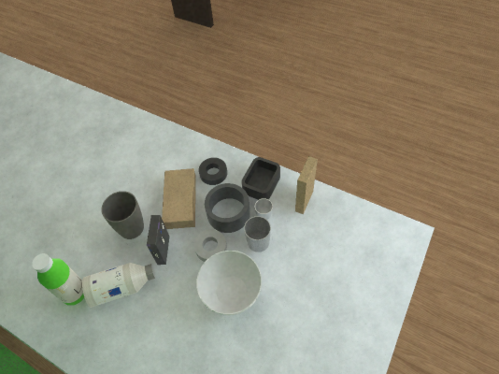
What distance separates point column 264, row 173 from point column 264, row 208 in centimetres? About 8.9 centimeters
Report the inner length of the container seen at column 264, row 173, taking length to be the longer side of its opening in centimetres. About 7.3 centimeters
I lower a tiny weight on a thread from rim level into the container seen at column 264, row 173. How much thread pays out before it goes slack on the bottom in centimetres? About 2.8 centimeters
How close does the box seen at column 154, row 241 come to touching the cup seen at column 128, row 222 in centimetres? About 3.6 centimeters
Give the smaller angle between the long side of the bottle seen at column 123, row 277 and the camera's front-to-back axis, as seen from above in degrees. About 76 degrees
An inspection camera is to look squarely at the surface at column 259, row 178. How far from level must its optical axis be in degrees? About 90 degrees
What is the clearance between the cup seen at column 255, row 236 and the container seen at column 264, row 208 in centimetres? About 2.4 centimeters
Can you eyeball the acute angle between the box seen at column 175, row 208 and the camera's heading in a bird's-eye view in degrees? About 0 degrees
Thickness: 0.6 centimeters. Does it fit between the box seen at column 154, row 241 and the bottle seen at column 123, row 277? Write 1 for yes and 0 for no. 1
